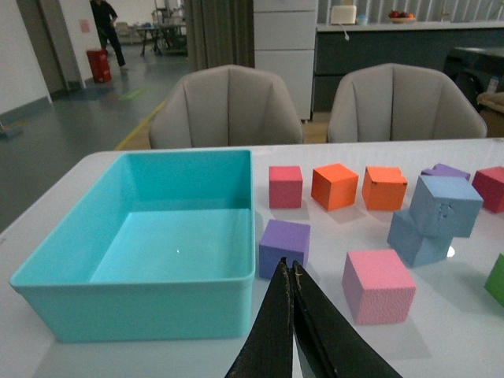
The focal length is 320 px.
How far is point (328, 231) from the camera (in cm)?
51.4
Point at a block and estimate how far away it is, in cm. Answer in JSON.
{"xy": [379, 285], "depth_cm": 33.0}
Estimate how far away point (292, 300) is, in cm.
8.0
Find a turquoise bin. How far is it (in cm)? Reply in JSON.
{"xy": [150, 260], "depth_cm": 46.8}
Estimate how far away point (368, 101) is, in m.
0.941
